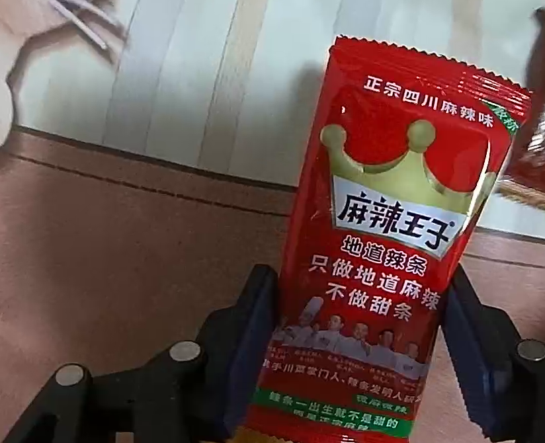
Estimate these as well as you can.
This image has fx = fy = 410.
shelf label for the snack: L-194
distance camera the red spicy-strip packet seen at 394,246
The depth is 4.0 inches.
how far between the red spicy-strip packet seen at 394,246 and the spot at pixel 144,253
I get 5.2 inches.
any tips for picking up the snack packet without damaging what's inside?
squeeze it gently by the sides
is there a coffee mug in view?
no, there isn't
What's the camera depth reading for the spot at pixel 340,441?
That's 4.0 inches.
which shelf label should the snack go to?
it should go to the shelf labelled L-194.
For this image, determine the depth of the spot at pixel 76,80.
Maybe 7.3 inches.
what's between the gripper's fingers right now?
a red packet with chinese writing
